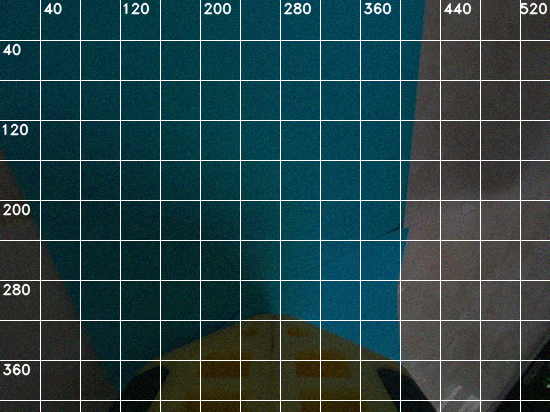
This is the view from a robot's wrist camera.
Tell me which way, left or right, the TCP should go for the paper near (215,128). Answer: left
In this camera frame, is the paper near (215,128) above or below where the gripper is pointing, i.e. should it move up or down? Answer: up
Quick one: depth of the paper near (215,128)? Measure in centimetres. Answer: 7.0
